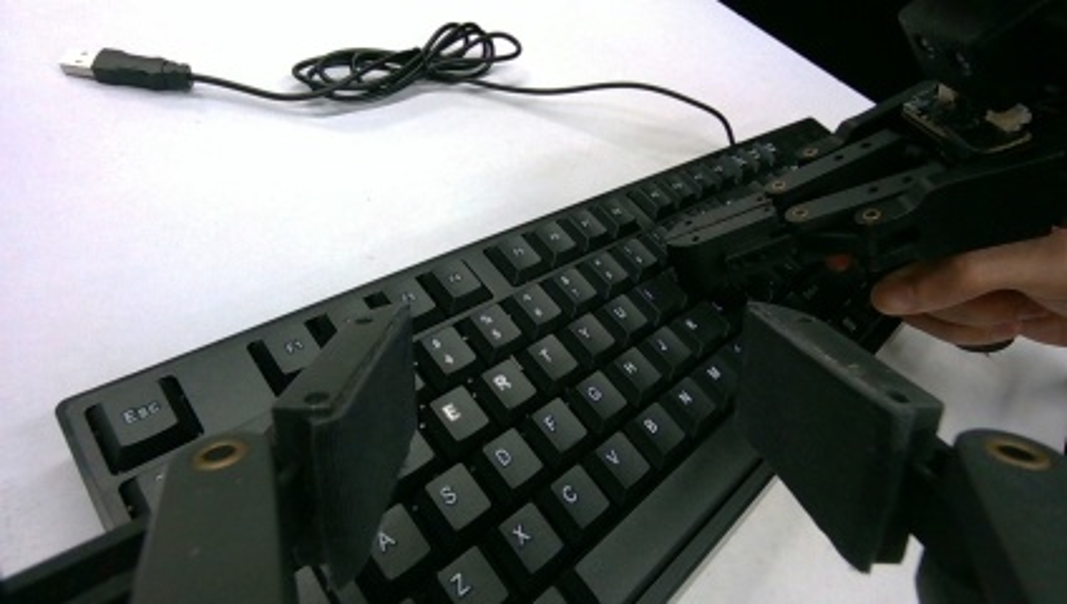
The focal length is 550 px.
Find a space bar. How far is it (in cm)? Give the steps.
Pixel: (617, 570)
Edges: (644, 501), (683, 540)
Apparent span = √((683 − 644)² + (540 − 501)²) = 55 px
True span ≈ 1.5 cm
Distance from the camera = focal length × true span ÷ apparent span = 550 × 1.5 ÷ 55 = 15.0 cm
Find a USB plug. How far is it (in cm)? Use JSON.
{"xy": [117, 69], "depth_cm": 22.5}
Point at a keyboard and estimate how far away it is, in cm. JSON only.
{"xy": [582, 474], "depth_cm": 15.5}
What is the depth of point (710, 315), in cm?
21.4
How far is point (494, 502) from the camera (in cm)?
14.5
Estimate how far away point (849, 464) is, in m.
0.074
